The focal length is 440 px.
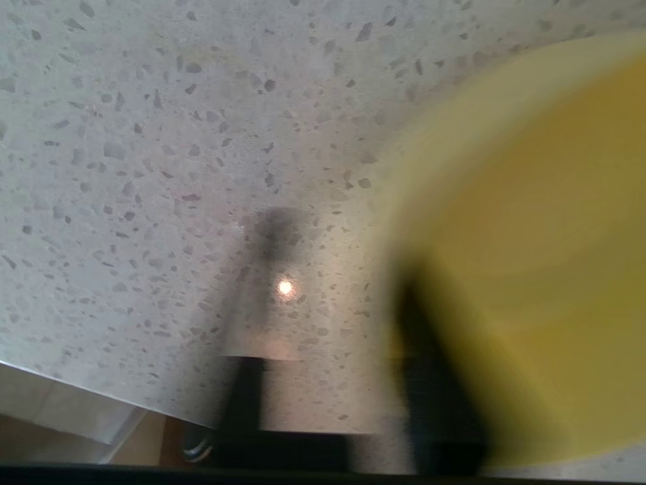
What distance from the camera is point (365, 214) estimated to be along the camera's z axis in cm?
14.5

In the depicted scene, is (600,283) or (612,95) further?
(600,283)

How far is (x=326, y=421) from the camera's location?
195mm

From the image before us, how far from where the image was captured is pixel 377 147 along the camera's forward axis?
0.437 ft

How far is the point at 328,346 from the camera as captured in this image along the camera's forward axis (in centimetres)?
17.4

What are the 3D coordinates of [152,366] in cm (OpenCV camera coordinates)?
(-6.5, 4.8, 16.2)

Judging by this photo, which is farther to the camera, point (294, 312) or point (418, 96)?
point (294, 312)

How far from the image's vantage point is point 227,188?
0.13 meters

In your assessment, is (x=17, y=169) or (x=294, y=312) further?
(x=294, y=312)

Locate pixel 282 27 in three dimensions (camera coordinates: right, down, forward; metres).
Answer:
(-0.010, -0.054, 0.110)

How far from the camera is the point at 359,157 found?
0.13 m

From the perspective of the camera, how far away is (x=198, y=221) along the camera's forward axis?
0.14m

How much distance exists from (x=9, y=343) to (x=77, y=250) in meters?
0.05

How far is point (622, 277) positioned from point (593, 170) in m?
0.04

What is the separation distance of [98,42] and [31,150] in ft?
0.12

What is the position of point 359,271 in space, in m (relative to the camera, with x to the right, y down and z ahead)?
(0.013, 0.010, 0.156)

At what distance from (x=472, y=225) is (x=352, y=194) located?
0.126 ft

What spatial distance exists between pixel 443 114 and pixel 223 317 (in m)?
0.10

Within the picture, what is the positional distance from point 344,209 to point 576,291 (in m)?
0.08

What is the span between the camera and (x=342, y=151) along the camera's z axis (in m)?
0.13

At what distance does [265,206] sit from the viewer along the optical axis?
13.6 centimetres
